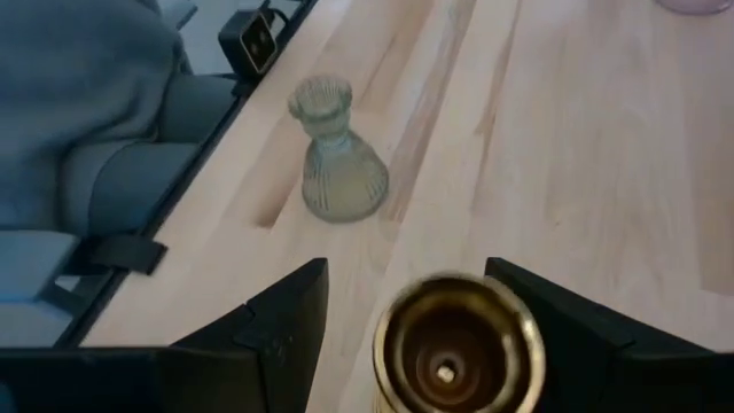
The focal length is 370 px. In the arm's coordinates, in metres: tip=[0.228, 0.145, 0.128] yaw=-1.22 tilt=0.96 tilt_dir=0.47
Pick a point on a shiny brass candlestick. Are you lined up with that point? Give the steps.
Shiny brass candlestick: pixel (457, 345)
Going straight down, the gripper lands at: (426, 365)
Gap right in the picture ≈ 0.012 m
Gap up in the picture ≈ -0.025 m (as if seen from straight overhead; perspective puts the point's pixel above the landing spot)
Picture right, in the arm's axes = (cos(yaw), sin(yaw)) = (cos(-1.22), sin(-1.22)) = (0.344, -0.939)
Picture up, in the arm's axes = (-sin(yaw), cos(yaw)) = (0.939, 0.344)
Move = gap right × picture right + gap up × picture up = 0.012 × (0.344, -0.939) + (-0.025) × (0.939, 0.344) = (-0.019, -0.020) m
Goal = tip + move = (0.228, 0.145) + (-0.019, -0.020) = (0.209, 0.125) m
Distance to move = √((-0.019)² + (-0.020)²) = 0.028 m
Lined up (within 0.02 m)? 0.028 ≥ 0.02, so no
